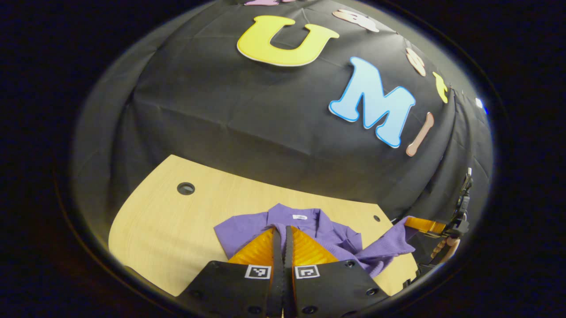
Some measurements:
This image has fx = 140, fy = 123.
the purple collared garment at 309,223 observed depth = 43.0 centimeters
the purple collared garment at 309,223 to the wooden table at 177,225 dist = 40.3 centimeters
depth to the wooden table at 177,225 = 24.3 centimeters
pixel 309,222 camera depth = 43.2 centimeters
pixel 319,180 distance from lens = 59.6 centimeters
spatial distance pixel 221,206 to pixel 201,77 = 52.6 centimeters
real distance pixel 308,145 to pixel 277,141 = 11.7 centimeters
